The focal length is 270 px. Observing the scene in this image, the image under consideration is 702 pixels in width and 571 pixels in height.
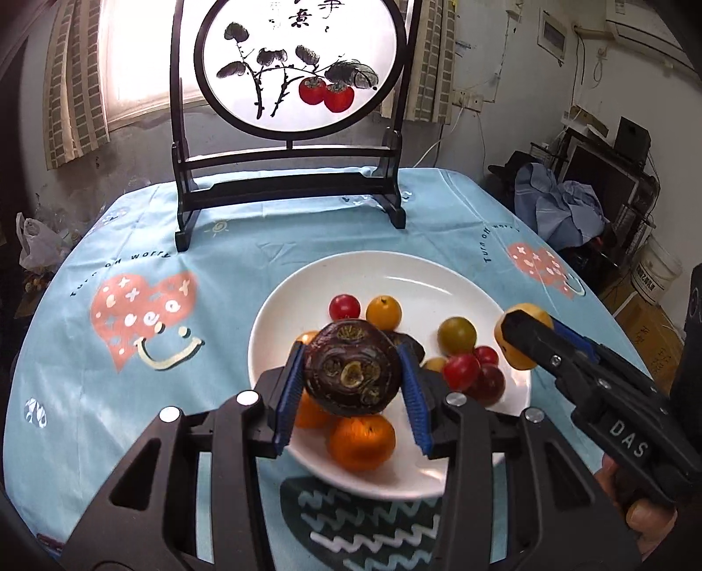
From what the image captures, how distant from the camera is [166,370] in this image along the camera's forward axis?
19.7cm

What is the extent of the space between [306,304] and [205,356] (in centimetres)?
11.4

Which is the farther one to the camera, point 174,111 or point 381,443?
point 174,111

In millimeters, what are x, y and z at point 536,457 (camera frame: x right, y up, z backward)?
(49, -47, -46)

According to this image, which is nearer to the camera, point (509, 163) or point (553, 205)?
point (553, 205)

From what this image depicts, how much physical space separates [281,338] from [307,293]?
0.191ft

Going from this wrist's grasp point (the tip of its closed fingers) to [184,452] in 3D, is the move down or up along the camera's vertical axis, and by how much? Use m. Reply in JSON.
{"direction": "down", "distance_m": 0.017}

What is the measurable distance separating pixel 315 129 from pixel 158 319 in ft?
1.08

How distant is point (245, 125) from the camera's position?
33.5 cm

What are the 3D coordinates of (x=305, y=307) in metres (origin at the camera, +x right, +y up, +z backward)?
(-0.045, -0.029, -0.264)

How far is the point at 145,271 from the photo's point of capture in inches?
11.06

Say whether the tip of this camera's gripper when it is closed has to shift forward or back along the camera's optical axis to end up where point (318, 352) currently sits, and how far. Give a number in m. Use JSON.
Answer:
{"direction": "back", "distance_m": 0.024}

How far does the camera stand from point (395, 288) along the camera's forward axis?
305 mm

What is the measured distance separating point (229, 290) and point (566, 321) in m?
0.44

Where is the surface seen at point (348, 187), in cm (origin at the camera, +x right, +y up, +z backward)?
(-0.4, 15.3, -43.7)

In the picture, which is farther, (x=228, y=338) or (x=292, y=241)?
(x=292, y=241)

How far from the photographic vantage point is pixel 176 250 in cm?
33.2

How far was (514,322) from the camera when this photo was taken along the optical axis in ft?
0.40

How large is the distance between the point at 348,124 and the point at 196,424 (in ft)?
1.30

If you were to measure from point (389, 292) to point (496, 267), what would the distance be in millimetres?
183

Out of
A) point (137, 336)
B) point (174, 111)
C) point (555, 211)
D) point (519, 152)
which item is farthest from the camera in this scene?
point (519, 152)

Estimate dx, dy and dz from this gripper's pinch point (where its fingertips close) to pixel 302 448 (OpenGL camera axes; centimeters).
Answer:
(-3.2, -7.6, -1.8)

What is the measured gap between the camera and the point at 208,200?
37.3 cm

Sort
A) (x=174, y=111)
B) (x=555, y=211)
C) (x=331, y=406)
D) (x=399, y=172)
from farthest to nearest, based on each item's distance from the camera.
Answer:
(x=555, y=211), (x=399, y=172), (x=174, y=111), (x=331, y=406)

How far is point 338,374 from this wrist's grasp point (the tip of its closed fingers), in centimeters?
2.9

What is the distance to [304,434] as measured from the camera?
0.544 feet

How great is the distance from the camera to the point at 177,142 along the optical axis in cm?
29.2
